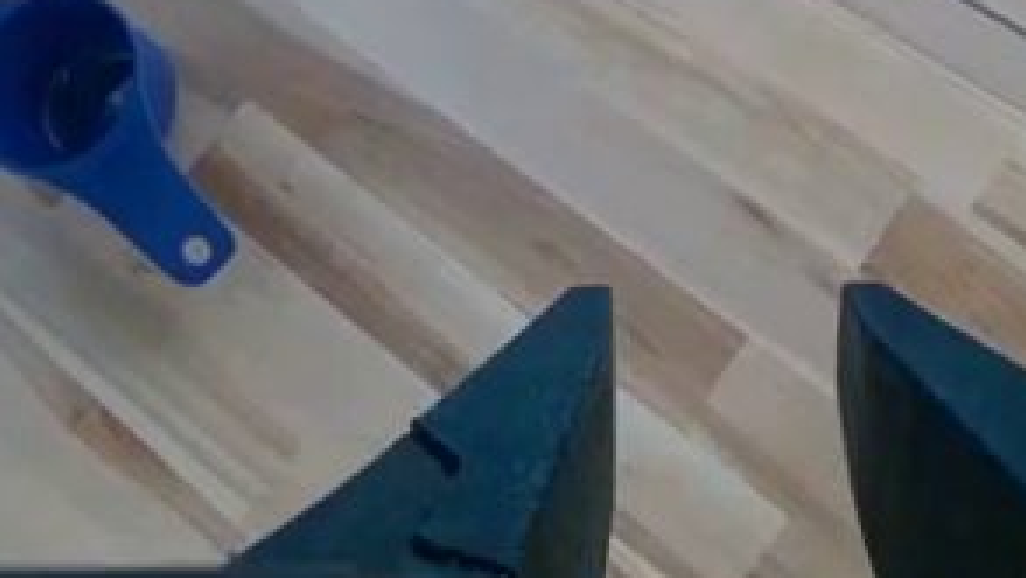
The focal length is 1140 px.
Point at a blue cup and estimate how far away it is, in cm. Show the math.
Pixel: (68, 75)
Edge pixels: (72, 193), (160, 49)
Size in pixels = √((160 - 72)² + (193 - 49)²) = 169 px
Real size ≈ 6.6 cm
Depth = focal length × real size / size in pixels = 1140 × 6.6 / 169 = 44.5 cm
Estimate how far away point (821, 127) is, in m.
0.448
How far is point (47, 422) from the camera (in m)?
0.457
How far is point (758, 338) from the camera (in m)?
0.430
